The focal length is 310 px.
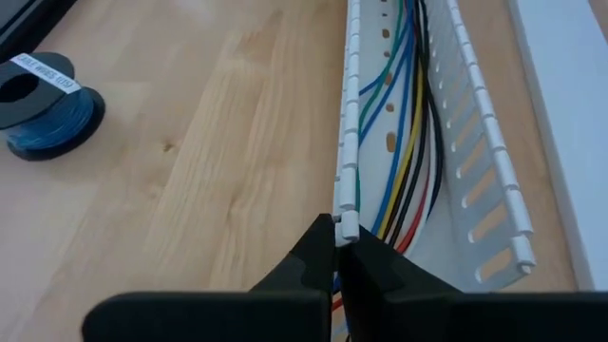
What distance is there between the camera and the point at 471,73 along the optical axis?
149mm

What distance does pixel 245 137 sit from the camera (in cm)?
20.6

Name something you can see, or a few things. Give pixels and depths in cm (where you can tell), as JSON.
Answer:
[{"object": "cables", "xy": [410, 142]}, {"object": "blue wire spool", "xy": [43, 105]}, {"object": "slotted duct", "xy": [475, 180], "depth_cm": 14.1}]

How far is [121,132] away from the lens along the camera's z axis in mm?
215

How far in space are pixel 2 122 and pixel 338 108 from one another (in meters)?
0.206

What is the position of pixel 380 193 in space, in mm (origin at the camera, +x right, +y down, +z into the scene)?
(43, 12, 179)

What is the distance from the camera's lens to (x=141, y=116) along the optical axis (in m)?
0.221

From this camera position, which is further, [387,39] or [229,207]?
[387,39]

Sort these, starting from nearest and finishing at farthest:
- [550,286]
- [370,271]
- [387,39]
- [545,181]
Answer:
[370,271] → [550,286] → [545,181] → [387,39]

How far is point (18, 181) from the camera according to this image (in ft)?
0.653

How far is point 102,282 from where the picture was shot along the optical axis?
162 millimetres

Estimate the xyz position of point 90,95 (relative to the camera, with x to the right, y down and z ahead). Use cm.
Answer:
(-16.2, -5.8, 22.8)

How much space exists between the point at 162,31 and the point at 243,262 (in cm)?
22.5

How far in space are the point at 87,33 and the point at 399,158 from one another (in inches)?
11.64

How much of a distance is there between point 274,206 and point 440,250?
93mm

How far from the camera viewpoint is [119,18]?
28.6 centimetres

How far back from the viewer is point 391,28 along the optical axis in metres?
0.236

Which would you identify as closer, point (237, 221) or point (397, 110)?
point (237, 221)
